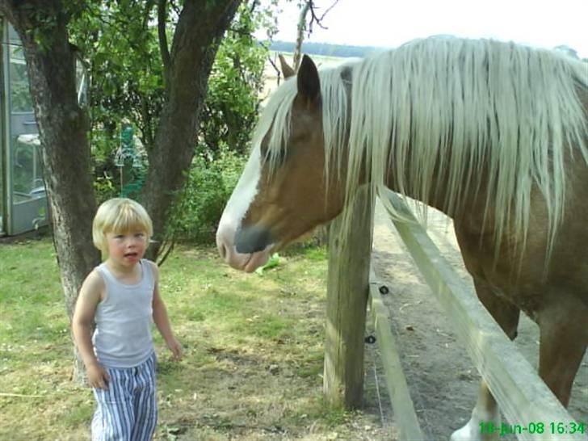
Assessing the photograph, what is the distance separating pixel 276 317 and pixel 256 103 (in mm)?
4330

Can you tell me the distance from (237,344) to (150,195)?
1290mm

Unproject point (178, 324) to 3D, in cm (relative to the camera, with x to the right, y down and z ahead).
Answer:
(-82, 74, 424)

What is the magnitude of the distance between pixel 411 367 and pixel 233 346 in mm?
1153

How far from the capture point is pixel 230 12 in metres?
2.99

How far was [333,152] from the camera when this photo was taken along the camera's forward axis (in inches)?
67.9

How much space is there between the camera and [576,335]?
1689mm

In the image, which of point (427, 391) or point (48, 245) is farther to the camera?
point (48, 245)

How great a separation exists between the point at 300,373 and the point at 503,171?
223cm

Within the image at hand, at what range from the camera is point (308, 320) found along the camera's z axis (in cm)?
448

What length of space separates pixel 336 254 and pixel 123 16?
1.60 meters

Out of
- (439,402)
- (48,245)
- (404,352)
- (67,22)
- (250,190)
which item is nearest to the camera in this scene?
(250,190)

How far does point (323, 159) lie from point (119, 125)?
405cm

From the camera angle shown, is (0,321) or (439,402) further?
(0,321)

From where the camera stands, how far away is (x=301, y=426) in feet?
9.68

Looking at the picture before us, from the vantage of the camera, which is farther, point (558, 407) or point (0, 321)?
point (0, 321)

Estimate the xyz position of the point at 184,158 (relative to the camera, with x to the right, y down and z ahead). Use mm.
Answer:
(-579, -327, 3158)

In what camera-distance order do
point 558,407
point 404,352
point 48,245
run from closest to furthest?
point 558,407
point 404,352
point 48,245

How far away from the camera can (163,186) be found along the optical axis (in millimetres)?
3143

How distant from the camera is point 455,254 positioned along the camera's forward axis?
5.90 meters

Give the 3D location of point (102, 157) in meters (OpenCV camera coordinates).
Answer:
(-1.42, -0.46, 4.43)

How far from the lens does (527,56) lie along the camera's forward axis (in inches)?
66.6

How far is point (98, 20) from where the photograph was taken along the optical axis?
3.06 m
